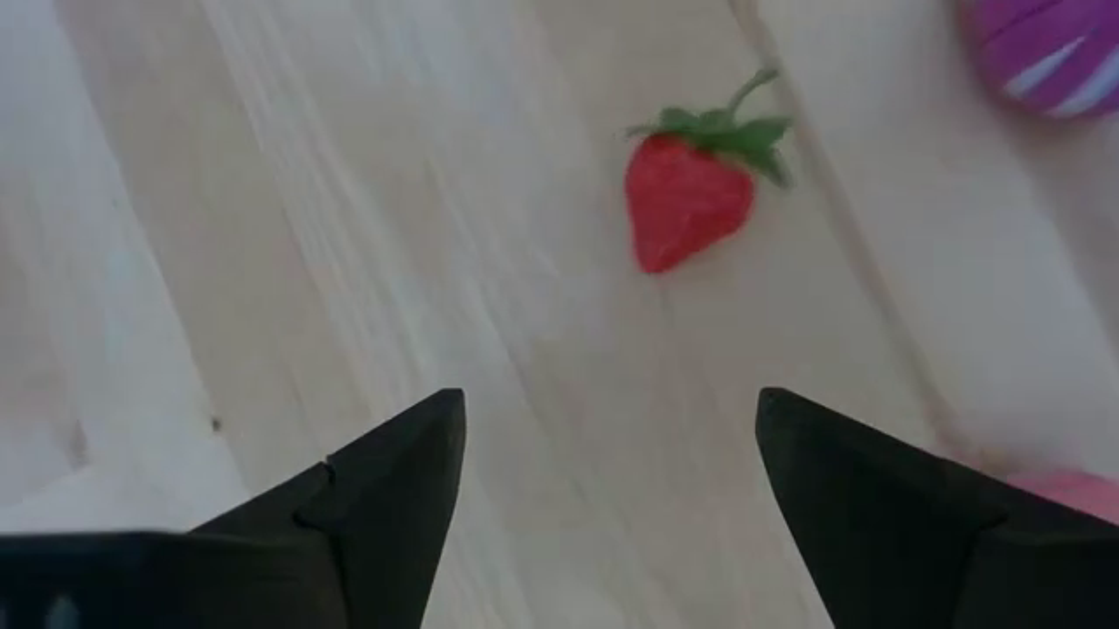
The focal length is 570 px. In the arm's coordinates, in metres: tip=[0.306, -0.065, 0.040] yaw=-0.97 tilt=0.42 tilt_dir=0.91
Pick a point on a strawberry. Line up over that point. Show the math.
Strawberry: at (688, 189)
Spot straight below the gripper: (625, 397)
Error right in the image ≈ 0.017 m
Error up in the image ≈ 0.054 m
Image right, in the arm's axes = (cos(yaw), sin(yaw)) = (cos(-0.97), sin(-0.97)) = (0.565, -0.825)
Image up, in the arm's axes = (-sin(yaw), cos(yaw)) = (0.825, 0.565)
Move = error right * image right + error up * image up = 0.017 * (0.565, -0.825) + 0.054 * (0.825, 0.565) = (0.054, 0.016) m
Target = tip + move = (0.306, -0.065) + (0.054, 0.016) = (0.360, -0.049) m
Distance to move = sqrt(0.054^2 + 0.016^2) = 0.056 m
Lined up before moving (within 0.02 m)? 0.056 >= 0.02, so no
